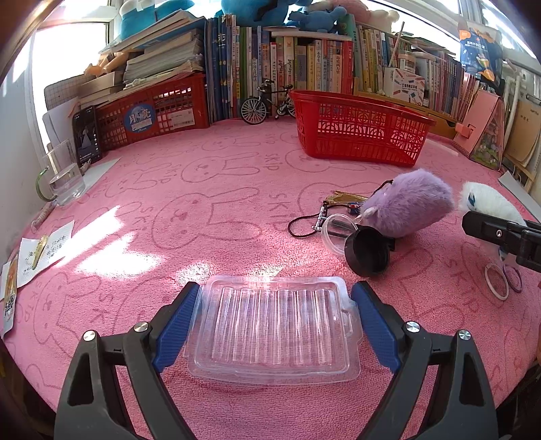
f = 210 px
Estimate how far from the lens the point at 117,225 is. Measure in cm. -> 16.8cm.
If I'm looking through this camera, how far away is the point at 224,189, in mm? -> 207mm.
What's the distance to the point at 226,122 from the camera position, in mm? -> 437mm.
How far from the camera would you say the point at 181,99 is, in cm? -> 38.0cm.
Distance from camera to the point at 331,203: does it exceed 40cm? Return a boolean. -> False
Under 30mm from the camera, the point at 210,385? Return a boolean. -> False
